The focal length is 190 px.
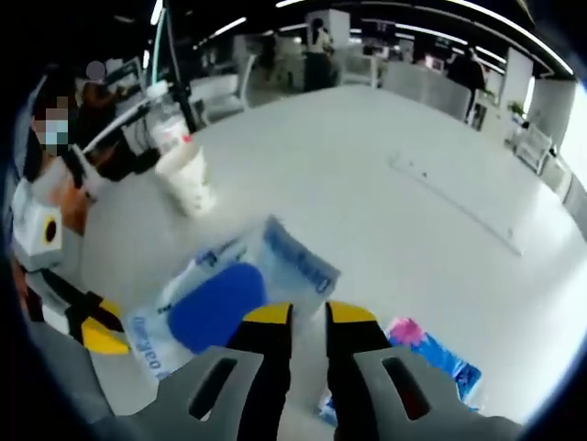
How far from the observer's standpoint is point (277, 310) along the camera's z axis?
0.091 m

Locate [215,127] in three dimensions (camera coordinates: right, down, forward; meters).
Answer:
(-0.232, -0.237, 0.446)

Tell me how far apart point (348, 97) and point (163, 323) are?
74.1 cm

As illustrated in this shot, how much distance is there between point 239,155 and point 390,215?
26.6 cm

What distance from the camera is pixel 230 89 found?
1.485m

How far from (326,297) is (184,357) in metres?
0.145

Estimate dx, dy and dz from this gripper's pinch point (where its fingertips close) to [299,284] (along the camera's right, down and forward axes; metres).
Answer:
(-0.014, 0.002, 0.030)

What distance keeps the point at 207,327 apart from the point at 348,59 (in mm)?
2864

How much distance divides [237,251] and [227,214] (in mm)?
66

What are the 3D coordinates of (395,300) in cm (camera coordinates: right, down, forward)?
(8.5, 7.8, 15.2)

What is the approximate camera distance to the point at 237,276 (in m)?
0.166

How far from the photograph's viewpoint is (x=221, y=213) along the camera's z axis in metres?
0.234

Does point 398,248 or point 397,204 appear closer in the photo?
point 398,248

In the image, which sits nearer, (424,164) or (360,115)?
(424,164)

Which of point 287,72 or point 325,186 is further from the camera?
point 287,72

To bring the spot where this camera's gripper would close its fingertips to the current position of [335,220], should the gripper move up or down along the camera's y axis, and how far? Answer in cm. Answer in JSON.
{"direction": "up", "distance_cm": 5.1}

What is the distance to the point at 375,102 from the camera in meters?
0.549

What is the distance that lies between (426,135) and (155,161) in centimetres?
64.6

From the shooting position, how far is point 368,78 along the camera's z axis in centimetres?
194.3

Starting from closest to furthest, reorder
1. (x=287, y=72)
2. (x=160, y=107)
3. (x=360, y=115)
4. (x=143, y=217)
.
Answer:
(x=160, y=107) < (x=143, y=217) < (x=360, y=115) < (x=287, y=72)

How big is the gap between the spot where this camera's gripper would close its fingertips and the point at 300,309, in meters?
0.028

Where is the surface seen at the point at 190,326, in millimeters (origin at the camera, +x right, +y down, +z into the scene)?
(-102, 100, 133)

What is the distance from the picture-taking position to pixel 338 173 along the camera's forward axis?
276 millimetres

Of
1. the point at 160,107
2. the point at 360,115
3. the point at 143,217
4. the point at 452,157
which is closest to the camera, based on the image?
the point at 160,107

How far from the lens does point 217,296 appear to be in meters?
0.154

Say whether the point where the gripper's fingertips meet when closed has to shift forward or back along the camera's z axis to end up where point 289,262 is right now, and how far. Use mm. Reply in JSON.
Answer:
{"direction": "forward", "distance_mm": 44}

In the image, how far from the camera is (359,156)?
307 millimetres
